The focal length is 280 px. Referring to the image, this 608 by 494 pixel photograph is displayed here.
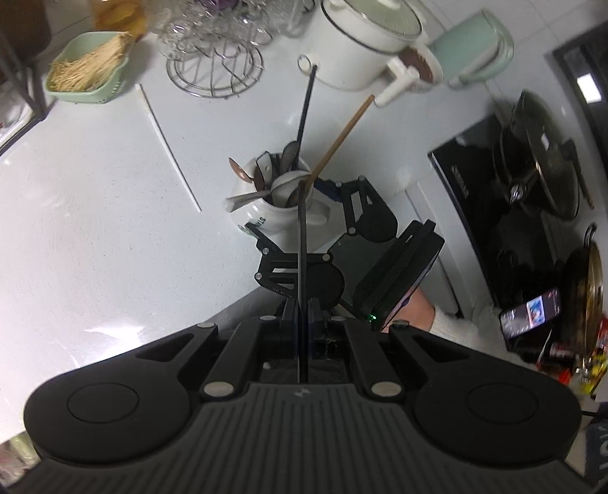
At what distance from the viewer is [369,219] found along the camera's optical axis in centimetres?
28.0

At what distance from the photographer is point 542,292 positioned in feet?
1.425

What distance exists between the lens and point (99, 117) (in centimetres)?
33.6

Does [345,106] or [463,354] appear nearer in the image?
[463,354]

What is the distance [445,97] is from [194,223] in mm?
676

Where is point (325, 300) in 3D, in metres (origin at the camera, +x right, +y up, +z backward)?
(0.020, -0.054, -0.253)

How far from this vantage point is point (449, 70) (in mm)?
583

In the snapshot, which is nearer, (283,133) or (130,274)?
(130,274)

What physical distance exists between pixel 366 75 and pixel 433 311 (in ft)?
1.359

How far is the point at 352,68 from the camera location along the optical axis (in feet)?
1.394

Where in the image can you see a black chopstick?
(301,243)

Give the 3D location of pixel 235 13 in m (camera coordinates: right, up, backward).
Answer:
(-0.107, 0.359, -0.337)

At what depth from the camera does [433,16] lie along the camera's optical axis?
2.316 feet

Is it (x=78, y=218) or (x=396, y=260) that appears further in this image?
(x=78, y=218)

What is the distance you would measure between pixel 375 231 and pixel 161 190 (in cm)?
29.2

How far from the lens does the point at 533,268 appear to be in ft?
2.135

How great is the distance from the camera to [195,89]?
0.398m

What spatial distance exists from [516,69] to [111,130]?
109.6 cm
